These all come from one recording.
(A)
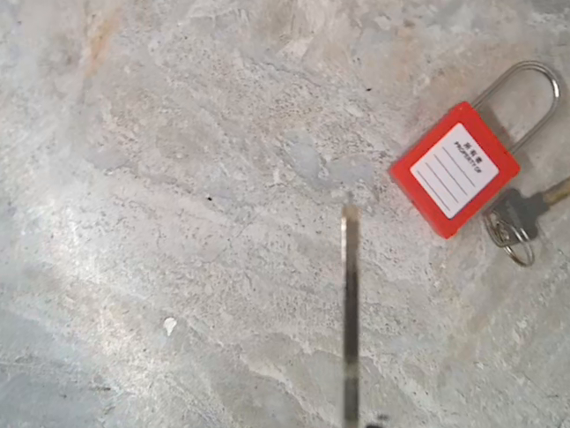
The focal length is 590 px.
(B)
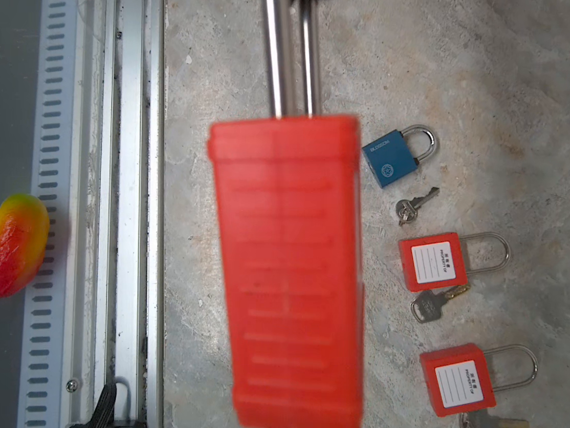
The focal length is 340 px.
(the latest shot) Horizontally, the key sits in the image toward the right.
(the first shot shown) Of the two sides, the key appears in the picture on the right.
